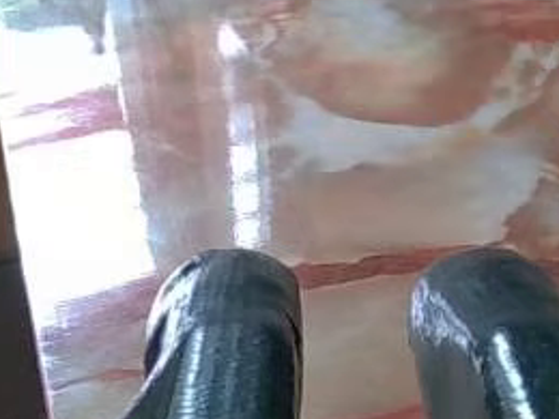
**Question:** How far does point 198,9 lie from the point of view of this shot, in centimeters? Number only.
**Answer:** 29.3

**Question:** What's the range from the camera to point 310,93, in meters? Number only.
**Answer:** 0.236

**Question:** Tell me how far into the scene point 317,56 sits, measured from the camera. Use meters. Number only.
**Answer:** 0.256

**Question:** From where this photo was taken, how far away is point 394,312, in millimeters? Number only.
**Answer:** 159

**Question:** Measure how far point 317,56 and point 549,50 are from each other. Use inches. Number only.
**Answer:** 2.7

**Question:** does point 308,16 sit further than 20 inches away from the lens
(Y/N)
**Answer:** N.

